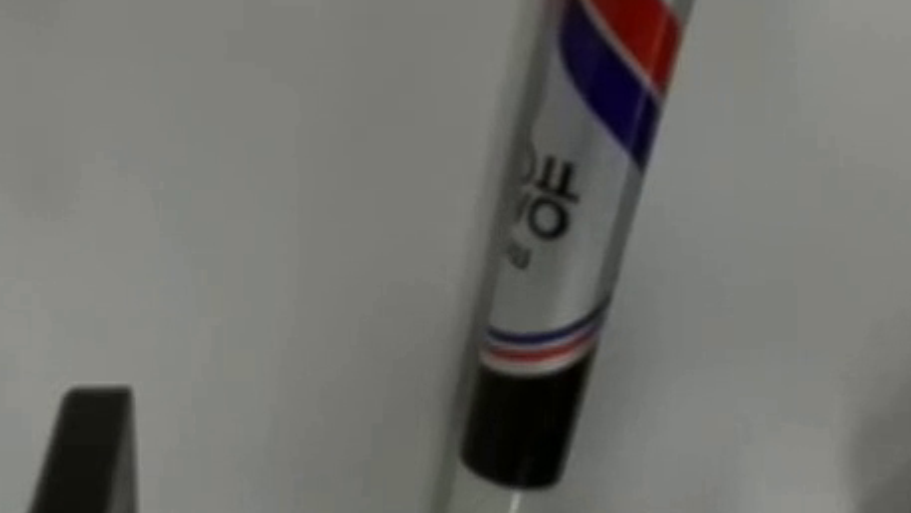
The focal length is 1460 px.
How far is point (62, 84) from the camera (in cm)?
20.2
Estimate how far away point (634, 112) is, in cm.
18.1
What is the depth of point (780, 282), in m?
0.20
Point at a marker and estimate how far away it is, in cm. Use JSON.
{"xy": [525, 386], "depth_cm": 19.7}
